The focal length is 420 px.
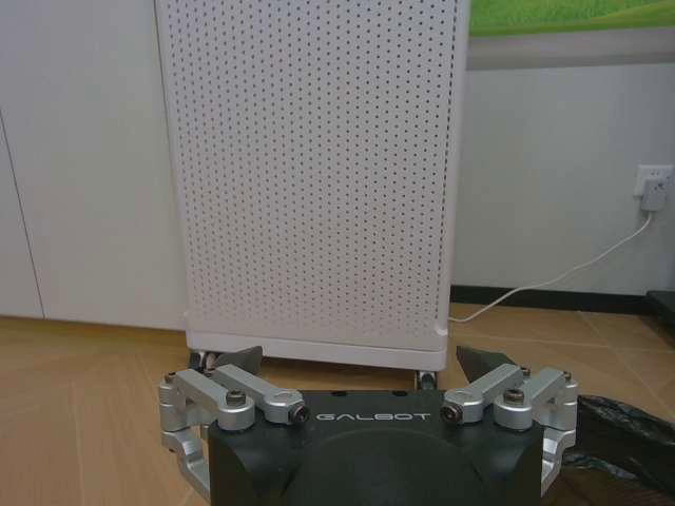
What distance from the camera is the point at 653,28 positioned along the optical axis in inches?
40.09

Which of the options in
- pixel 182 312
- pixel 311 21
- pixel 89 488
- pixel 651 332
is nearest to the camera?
pixel 89 488

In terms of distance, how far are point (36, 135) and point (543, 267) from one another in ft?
4.374

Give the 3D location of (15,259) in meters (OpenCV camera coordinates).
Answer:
(-0.767, 0.004, 0.963)

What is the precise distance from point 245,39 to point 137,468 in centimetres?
71.8

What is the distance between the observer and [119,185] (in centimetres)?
86.4

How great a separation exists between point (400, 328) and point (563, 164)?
729 mm

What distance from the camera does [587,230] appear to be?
1.176m

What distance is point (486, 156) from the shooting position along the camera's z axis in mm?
1176

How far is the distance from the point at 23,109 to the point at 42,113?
0.045 metres

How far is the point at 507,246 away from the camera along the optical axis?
4.044 feet

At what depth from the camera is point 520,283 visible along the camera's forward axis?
1255 millimetres

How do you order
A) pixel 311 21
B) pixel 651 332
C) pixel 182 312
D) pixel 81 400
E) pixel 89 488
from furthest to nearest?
pixel 651 332 → pixel 182 312 → pixel 81 400 → pixel 311 21 → pixel 89 488

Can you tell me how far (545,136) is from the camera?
113.2 cm

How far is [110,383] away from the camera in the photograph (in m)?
0.857

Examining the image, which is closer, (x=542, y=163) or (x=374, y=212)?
(x=374, y=212)

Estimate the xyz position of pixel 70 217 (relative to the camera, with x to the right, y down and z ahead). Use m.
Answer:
(-0.599, -0.090, 0.906)

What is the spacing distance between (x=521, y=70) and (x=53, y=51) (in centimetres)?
109.6

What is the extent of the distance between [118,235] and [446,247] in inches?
27.22

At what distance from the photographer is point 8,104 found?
85.9 centimetres

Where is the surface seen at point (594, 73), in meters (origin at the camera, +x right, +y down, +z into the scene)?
(0.661, -0.483, 1.068)

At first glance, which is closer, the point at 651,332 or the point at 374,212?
the point at 374,212

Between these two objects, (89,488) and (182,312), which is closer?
(89,488)
